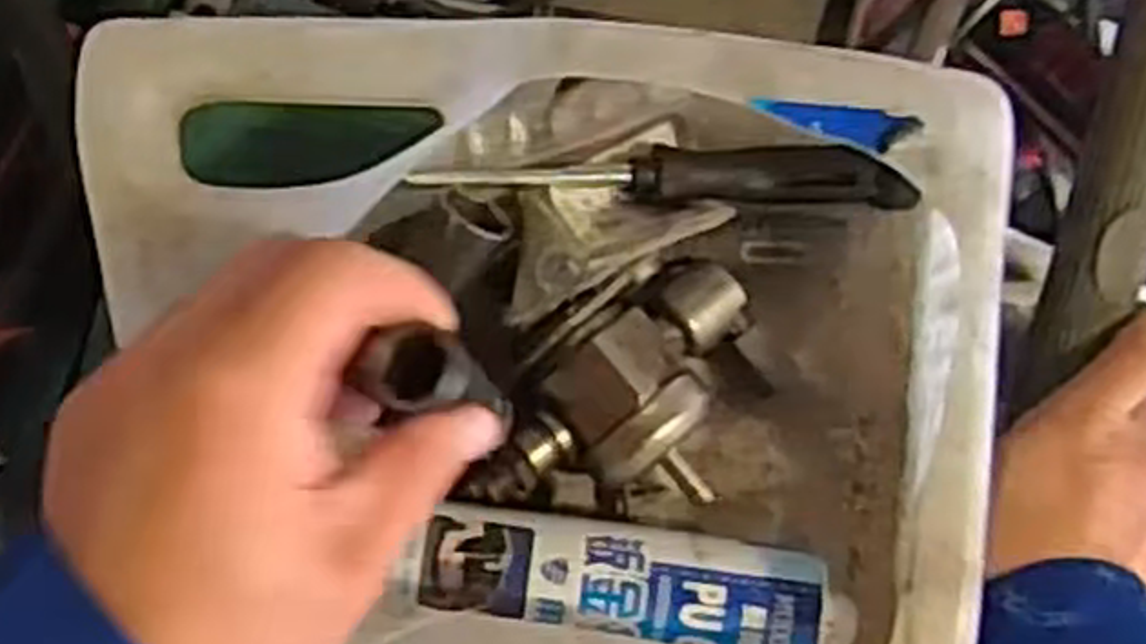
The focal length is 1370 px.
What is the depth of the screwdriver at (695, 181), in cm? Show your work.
Edge pixels: (406, 181), (918, 184)
True span parallel to the image plane ≈ 17.6 cm
Span in the image = √((918 - 406)² + (184 - 181)²) = 512 px
Depth = focal length × true span / span in the image = 1370 × 17.6 / 512 = 47.1 cm
